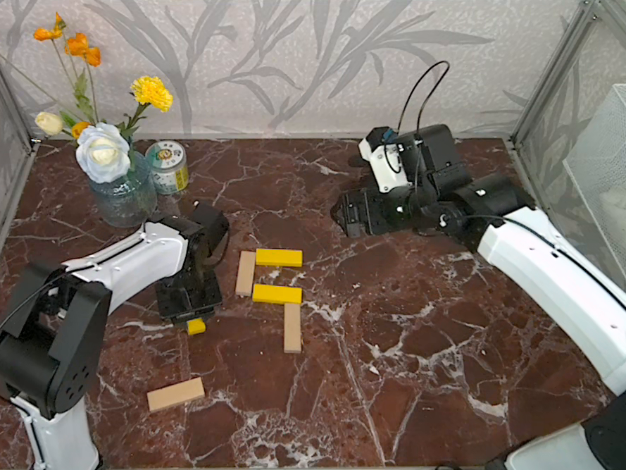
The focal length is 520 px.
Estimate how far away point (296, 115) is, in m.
1.23
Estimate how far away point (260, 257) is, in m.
1.01
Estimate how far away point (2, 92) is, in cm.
112.3
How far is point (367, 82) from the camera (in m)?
1.17
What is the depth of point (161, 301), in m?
0.83
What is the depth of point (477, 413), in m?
0.84
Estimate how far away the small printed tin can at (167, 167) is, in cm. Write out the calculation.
Edges: (167, 138), (167, 196)
Real size ≈ 12.3 cm
Apparent size = 196 − 138 = 58 px
Distance from the camera = focal length × real size / apparent size = 520 × 12.3 / 58 = 110.3 cm
